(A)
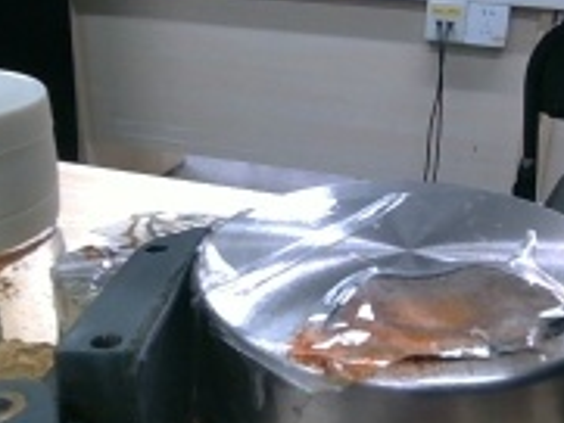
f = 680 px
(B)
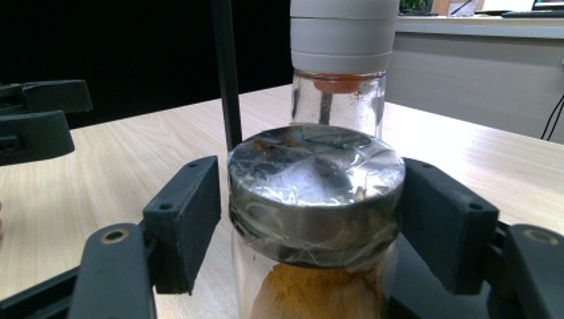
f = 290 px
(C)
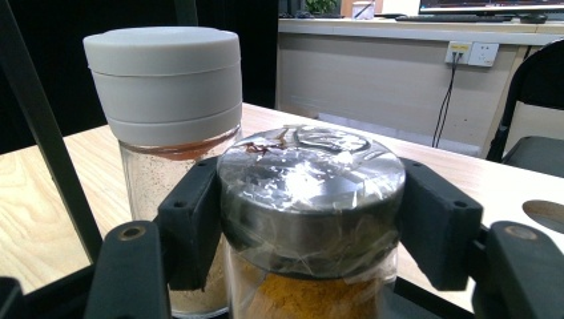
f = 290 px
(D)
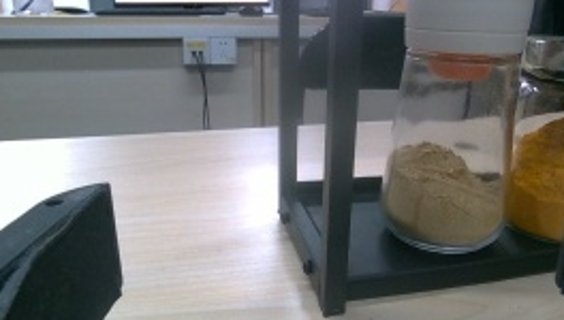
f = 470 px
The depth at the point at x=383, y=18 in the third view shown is 5.0 feet.
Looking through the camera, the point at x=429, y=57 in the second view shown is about 4.7 feet away.
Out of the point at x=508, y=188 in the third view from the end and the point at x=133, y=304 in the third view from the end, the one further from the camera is the point at x=508, y=188 in the third view from the end.
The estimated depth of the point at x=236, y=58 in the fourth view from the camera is 5.2 feet.
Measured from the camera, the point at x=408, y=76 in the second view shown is 5.1 feet away.
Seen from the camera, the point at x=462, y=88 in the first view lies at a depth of 4.9 feet.
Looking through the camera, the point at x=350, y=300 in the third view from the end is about 0.3 feet away.
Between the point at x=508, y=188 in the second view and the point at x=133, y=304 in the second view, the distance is 1.2 feet.
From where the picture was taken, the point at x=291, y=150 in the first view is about 5.6 feet away.
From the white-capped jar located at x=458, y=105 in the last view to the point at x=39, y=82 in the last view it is 4.9 feet.
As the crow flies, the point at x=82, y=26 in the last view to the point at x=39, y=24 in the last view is 0.4 feet.
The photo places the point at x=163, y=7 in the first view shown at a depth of 5.6 feet.
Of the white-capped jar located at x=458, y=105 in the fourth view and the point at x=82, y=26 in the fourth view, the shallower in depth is the white-capped jar located at x=458, y=105 in the fourth view.
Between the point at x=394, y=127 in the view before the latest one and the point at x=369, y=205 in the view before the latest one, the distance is 5.1 feet.
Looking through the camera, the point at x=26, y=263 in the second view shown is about 0.7 feet away.
